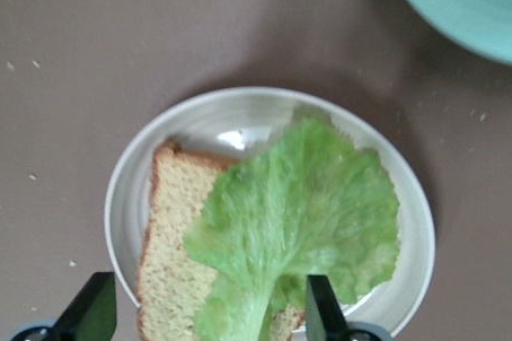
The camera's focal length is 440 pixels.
Query: In a straight line, how far is the slice from the fingertips?
A. 10 in
B. 2 in
C. 5 in
Result: C
Query: In a straight line, how far is the lettuce leaf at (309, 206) from the fingertips?
A. 4 in
B. 2 in
Result: A
Query: In a straight line, how far is the plate at (229, 121) from the fingertips?
A. 5 in
B. 10 in
C. 7 in
Result: A
